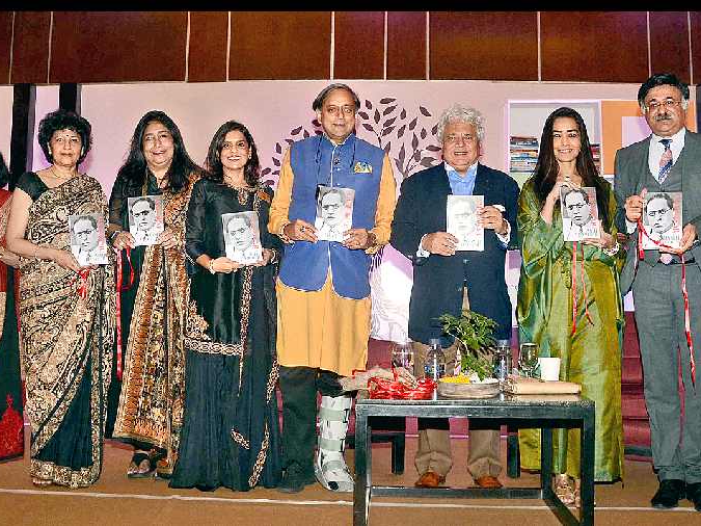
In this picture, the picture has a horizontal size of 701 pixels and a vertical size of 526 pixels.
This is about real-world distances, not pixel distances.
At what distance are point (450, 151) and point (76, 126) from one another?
201 cm

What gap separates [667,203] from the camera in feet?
10.8

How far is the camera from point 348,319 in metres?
3.62

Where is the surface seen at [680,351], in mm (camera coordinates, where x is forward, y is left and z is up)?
(3362, -1586, -426)

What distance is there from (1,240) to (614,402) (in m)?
3.26

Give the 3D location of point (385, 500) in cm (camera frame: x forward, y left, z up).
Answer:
(349, -18, -118)

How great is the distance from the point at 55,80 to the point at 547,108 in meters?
4.94

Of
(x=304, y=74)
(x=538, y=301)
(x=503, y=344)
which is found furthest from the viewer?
(x=304, y=74)

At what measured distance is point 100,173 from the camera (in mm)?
7130

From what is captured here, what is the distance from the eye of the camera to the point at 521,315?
3558mm

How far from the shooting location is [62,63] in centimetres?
712

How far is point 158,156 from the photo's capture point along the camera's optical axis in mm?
3836

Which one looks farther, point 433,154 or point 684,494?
point 433,154

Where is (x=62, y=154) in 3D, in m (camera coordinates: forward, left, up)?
(3.76, 1.53, 0.58)

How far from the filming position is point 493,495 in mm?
3135

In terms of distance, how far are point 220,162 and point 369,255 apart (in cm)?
93

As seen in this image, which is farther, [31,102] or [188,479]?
[31,102]

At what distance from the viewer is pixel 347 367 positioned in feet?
11.9

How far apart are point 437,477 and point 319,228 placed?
1.41 metres

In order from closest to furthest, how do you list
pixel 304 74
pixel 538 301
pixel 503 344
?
1. pixel 503 344
2. pixel 538 301
3. pixel 304 74

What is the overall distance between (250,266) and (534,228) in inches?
57.1

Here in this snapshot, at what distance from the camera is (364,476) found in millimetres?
2671

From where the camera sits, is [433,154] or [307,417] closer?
[307,417]
